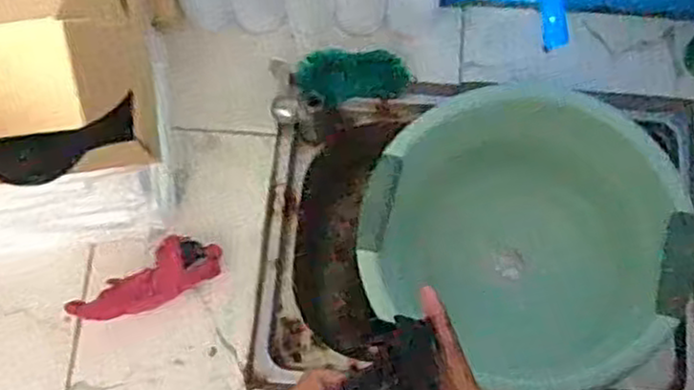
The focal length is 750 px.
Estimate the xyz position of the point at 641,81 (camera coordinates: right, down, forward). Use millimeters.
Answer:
(364, -139, 914)

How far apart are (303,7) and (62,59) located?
0.433 metres

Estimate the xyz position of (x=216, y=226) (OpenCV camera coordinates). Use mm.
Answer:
(-144, 36, 838)

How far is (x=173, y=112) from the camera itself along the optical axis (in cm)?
88.3

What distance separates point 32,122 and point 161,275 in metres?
0.304

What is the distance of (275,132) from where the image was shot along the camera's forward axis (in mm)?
872

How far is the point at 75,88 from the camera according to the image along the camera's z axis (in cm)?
49.7

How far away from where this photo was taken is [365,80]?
87.3 centimetres

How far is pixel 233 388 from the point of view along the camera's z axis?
2.559ft

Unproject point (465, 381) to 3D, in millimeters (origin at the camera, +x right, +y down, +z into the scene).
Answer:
(85, 134, 526)

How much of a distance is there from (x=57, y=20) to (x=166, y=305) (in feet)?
1.311

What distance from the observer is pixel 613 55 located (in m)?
0.911

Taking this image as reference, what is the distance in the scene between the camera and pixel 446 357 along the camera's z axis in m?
0.535

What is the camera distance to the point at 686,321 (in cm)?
77.7

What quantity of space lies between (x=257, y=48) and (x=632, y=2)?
18.02 inches

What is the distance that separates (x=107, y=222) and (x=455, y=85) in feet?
1.397

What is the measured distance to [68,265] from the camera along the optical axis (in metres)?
0.815
